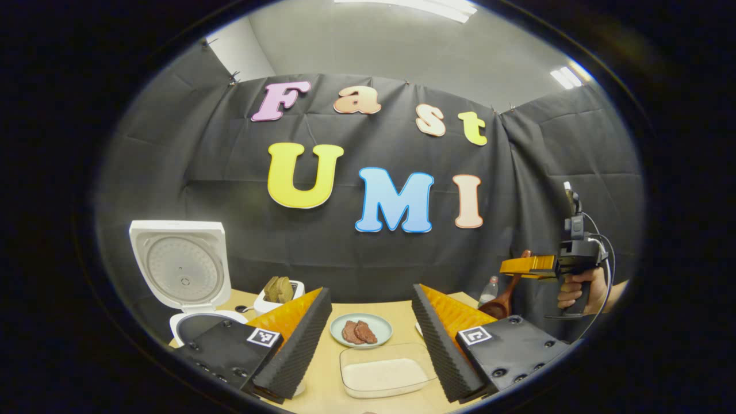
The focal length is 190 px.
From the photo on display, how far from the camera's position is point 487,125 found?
908 millimetres

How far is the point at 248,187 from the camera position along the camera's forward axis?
71.9 centimetres

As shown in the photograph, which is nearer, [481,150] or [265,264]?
[265,264]

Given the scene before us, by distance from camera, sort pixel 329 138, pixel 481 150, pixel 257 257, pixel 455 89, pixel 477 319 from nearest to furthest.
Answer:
pixel 477 319 < pixel 257 257 < pixel 329 138 < pixel 481 150 < pixel 455 89

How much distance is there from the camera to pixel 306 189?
79.1 centimetres

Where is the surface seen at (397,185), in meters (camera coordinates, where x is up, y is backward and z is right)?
(0.132, -0.842, 0.126)

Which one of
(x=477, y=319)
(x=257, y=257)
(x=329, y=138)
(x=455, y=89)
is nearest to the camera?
(x=477, y=319)

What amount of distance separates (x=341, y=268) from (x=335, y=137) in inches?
27.35

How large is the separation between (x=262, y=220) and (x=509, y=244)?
1284 mm

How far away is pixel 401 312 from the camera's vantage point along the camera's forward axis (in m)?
0.675

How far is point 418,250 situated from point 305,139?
820 millimetres

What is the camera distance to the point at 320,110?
31.77 inches

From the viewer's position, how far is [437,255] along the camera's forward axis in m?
0.853

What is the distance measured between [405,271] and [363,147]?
70.0 centimetres

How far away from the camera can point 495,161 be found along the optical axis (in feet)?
2.888

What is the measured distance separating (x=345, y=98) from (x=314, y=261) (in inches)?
37.80

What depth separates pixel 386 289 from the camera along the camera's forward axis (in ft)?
2.669

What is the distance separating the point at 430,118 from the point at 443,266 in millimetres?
919

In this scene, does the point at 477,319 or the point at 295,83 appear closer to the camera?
the point at 477,319

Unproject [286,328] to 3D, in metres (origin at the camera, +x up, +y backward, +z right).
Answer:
(-0.076, -0.075, -0.048)

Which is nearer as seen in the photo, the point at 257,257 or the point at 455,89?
the point at 257,257

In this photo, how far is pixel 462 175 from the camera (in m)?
0.889

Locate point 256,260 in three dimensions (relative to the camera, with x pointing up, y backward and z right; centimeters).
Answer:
(-26.5, -70.5, -52.7)
